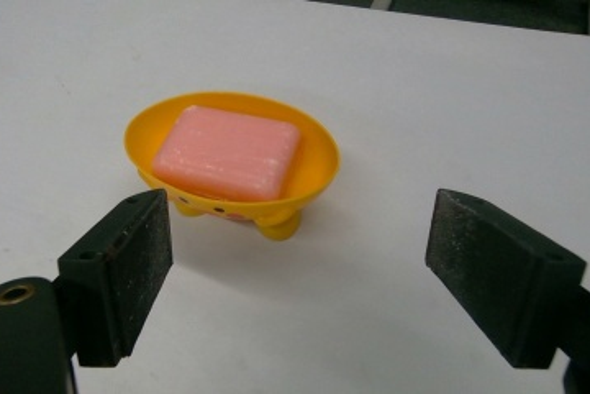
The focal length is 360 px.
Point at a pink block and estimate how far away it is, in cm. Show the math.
Position in the image: (223, 158)
Opposite edges: (164, 144), (288, 167)
Apparent span = sqrt((288 - 164)^2 + (167 - 144)^2) = 126 px
Real span: about 7.2 cm
Distance from the camera = focal length * real span / apparent span = 360 * 7.2 / 126 = 20.6 cm
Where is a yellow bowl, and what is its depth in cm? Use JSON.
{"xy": [276, 215], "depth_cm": 18.8}
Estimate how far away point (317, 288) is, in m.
0.207
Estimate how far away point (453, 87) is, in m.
0.278
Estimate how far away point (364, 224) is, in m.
0.225
